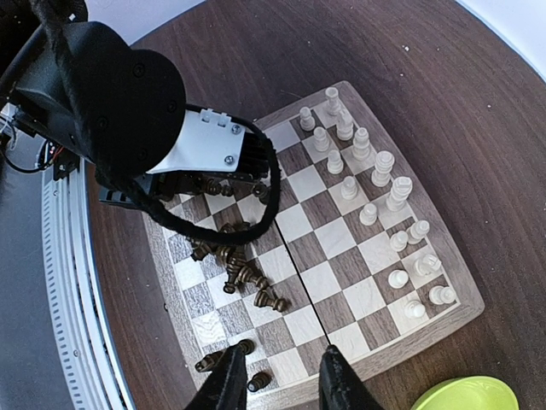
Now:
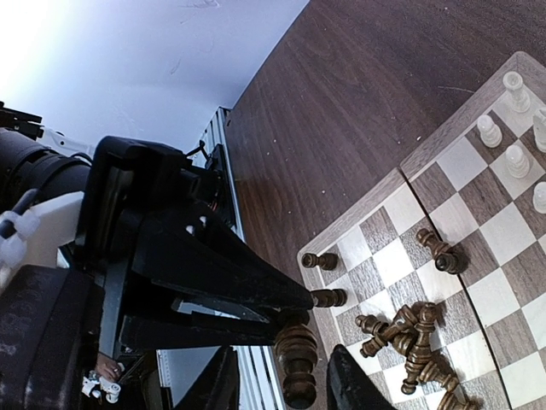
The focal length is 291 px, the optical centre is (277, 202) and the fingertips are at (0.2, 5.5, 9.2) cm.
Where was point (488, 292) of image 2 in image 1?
[290, 219]
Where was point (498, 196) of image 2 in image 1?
[304, 159]
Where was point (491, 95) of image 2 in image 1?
[315, 100]
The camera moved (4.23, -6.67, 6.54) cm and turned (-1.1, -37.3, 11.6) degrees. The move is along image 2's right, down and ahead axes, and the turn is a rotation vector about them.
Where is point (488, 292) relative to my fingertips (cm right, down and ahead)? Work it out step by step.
Same point in image 1: (290, 219)
Lens distortion: too large to triangulate
Depth by eye: about 14.6 cm
Right of the camera: about 13.5 cm
Down from the camera: about 5.8 cm
Offset = (right, down, depth) - fingertips = (13.5, 5.8, 14.6) - (0.2, 5.5, 9.2) = (13.3, 0.3, 5.4) cm
Between the fingers? no
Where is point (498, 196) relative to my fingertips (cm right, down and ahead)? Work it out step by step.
Same point in image 1: (304, 159)
Lens distortion: significant, but it mostly cancels in the depth
With the camera's turn undone = (304, 159) rotated by (1.1, 37.3, -11.6) degrees = (528, 107)
Disparity in y = 107 - 196 = -89 px
Pixels from centre = 107 - 202 = -95 px
Depth = (focal length * move down - pixels from centre * move ahead) / disparity = (291 * (-6.67) - (-95) * 6.54) / (-89) = (-1940.97 - (-621.3)) / (-89) = -1319.67 / (-89) = 14.8 cm
Right of the camera: about 14.1 cm
Down from the camera: about -0.4 cm
Offset = (right, down, depth) - fingertips = (14.1, -0.4, 14.8) - (0.2, 5.5, 9.2) = (13.9, -5.9, 5.6) cm
Between the fingers? no
